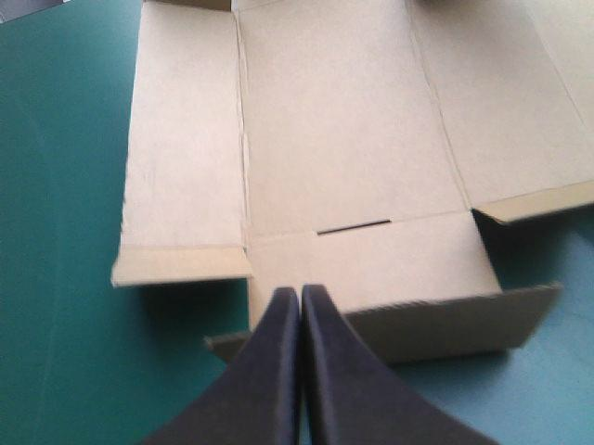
### Let me know the depth of the point at <316, 362>. (Unit: inches) Number only.
3.2

### Let me know the depth of the point at <179, 334>. (Unit: inches) Number only.
13.4

### Let me know the depth of the point at <425, 351>. (Unit: inches) Number only.
11.5

